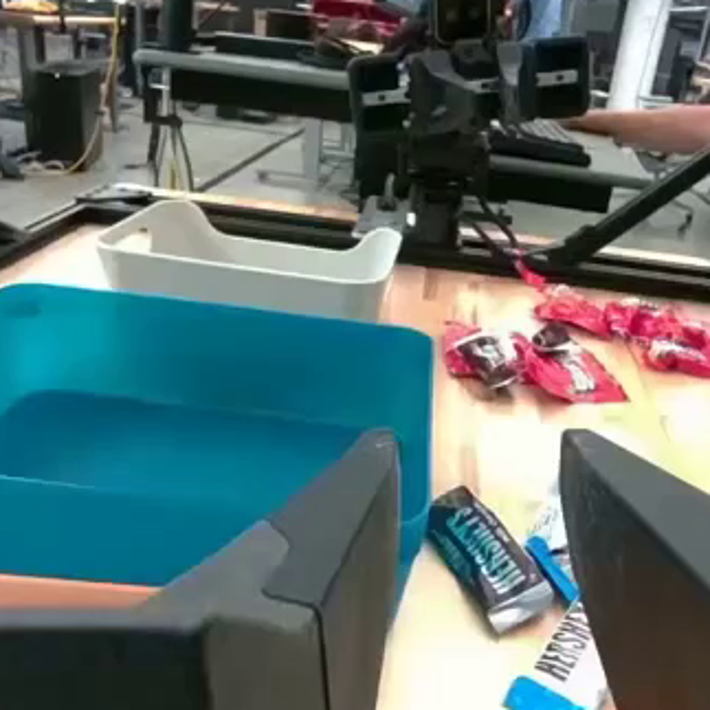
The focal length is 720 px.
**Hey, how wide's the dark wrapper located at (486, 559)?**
3.1cm.

